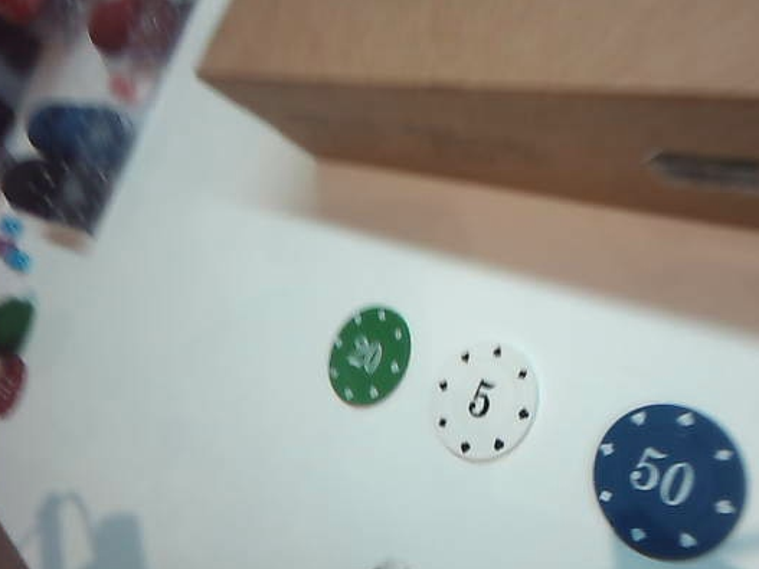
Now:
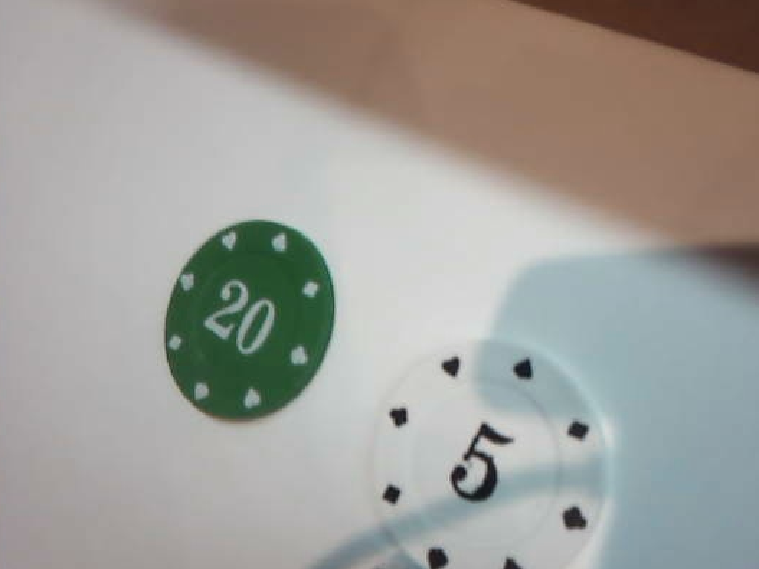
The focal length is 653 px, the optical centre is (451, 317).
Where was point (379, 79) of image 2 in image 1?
[424, 229]
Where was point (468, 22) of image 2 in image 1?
[463, 197]
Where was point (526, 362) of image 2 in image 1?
[498, 348]
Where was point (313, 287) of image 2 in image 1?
[399, 334]
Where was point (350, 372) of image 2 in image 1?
[419, 370]
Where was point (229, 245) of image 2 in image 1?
[358, 322]
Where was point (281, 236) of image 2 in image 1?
[382, 313]
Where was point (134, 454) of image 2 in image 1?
[316, 434]
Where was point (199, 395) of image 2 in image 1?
[347, 396]
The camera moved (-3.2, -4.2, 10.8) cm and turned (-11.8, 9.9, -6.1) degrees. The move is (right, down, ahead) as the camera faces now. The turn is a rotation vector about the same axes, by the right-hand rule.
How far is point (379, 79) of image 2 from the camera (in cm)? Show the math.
Same point in image 1: (424, 229)
Lens distortion: small
Without the rotation = (424, 229) rotated by (11.8, -9.9, 6.1) degrees = (322, 73)
Disparity in x = 322 − 379 = -57 px
Pixels from centre = 322 − 451 = -129 px
Depth = (focal length × move right − pixels from centre × move ahead) ÷ disparity = (653 × (-3.2) − (-129) × 10.8) ÷ (-57) = (-2089.6 − (-1393.2)) ÷ (-57) = -696.4 ÷ (-57) = 12.2 cm
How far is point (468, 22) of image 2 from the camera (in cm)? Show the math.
Same point in image 1: (463, 197)
Lens distortion: small
Without the rotation = (463, 197) rotated by (11.8, -9.9, 6.1) degrees = (368, 44)
Disparity in x = 368 − 468 = -100 px
Pixels from centre = 368 − 451 = -83 px
Depth = (focal length × move right − pixels from centre × move ahead) ÷ disparity = (653 × (-3.2) − (-83) × 10.8) ÷ (-100) = (-2089.6 − (-896.4)) ÷ (-100) = -1193.2 ÷ (-100) = 11.9 cm
